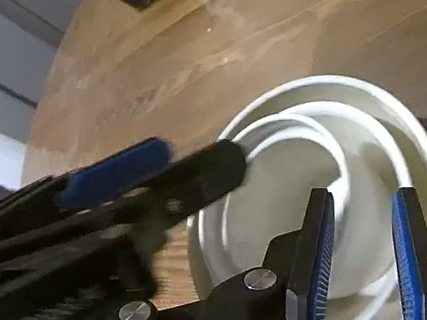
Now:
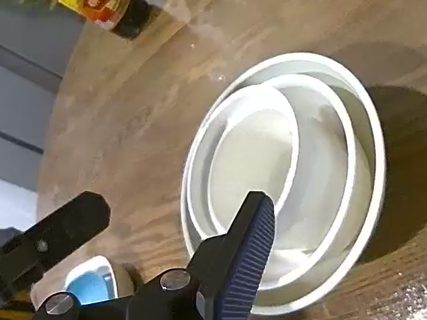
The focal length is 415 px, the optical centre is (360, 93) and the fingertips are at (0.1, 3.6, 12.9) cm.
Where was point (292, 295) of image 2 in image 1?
out of view
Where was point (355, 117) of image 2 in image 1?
[408, 160]
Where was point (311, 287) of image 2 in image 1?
out of view
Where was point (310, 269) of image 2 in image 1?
out of view
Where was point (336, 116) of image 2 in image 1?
[384, 156]
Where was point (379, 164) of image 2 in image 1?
out of view
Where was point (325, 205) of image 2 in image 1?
[372, 252]
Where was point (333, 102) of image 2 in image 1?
[382, 140]
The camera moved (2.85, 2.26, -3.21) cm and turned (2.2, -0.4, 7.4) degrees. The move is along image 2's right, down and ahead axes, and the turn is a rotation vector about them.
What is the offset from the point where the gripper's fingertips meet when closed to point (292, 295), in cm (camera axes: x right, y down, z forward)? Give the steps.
In image 1: out of view, so can't triangulate
Estimated depth ≈ 17.1 cm
Right of the camera ≈ -3.1 cm
Down from the camera ≈ 9.2 cm
Offset = (right, down, depth) − fingertips = (-3.1, 9.2, 17.1) − (0.1, 3.6, 12.9) = (-3.2, 5.6, 4.2) cm
Is that point where the fingertips would close? no
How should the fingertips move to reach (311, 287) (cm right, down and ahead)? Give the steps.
In image 1: out of view, so can't triangulate
Estimated depth ≈ 16.7 cm
Right of the camera ≈ -2.1 cm
Down from the camera ≈ 8.5 cm
Offset = (right, down, depth) − fingertips = (-2.1, 8.5, 16.7) − (0.1, 3.6, 12.9) = (-2.2, 4.9, 3.8) cm
Is that point where the fingertips would close? no
